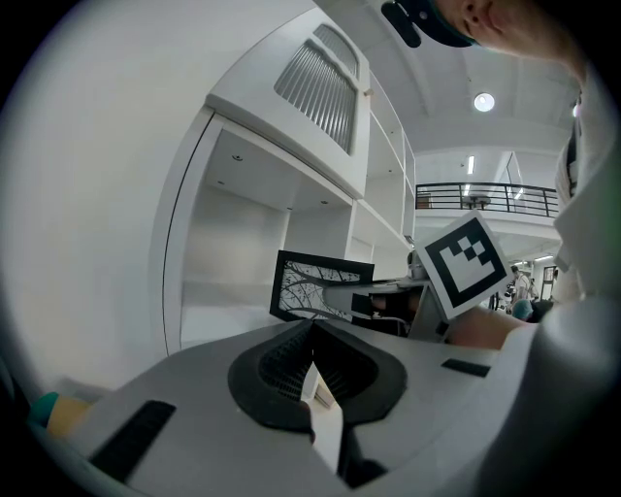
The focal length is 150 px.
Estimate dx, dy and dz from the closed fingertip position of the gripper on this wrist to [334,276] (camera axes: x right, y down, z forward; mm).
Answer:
(21, -16, 78)

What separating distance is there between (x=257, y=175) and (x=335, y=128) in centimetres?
16.3

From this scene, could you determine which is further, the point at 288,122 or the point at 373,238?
the point at 373,238

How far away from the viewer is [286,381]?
72 millimetres

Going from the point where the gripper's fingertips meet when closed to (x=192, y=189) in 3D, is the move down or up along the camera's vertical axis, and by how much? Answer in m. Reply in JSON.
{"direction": "up", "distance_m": 0.109}

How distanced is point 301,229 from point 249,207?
15.5 centimetres

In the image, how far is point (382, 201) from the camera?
635mm

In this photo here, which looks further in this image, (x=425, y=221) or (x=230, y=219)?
(x=425, y=221)

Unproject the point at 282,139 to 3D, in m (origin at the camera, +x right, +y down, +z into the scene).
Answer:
(-0.037, -0.137, 0.158)

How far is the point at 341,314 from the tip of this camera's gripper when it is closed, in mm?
81

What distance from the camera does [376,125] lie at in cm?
37.6

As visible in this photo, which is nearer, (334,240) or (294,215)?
(334,240)

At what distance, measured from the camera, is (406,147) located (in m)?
0.70

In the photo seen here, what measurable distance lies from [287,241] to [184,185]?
339mm

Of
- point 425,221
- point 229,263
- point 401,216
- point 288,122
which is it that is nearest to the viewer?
point 288,122

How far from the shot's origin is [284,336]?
3.06 inches

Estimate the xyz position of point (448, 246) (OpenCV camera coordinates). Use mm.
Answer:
(102, -1, 86)

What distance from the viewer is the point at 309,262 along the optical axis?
0.21 meters

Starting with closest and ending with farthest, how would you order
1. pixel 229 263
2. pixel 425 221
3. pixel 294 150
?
pixel 294 150 < pixel 229 263 < pixel 425 221

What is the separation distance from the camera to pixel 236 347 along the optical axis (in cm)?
6.2

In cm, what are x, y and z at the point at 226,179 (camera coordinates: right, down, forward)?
(-16.8, -13.6, 25.0)

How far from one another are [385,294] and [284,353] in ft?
0.33

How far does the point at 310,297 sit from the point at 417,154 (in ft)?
11.11

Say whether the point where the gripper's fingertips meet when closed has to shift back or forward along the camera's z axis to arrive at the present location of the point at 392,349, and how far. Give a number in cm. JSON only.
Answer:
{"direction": "back", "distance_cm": 5.2}

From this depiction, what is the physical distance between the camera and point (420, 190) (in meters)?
3.29

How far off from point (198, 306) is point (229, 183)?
0.802 feet

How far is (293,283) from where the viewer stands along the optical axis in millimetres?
222
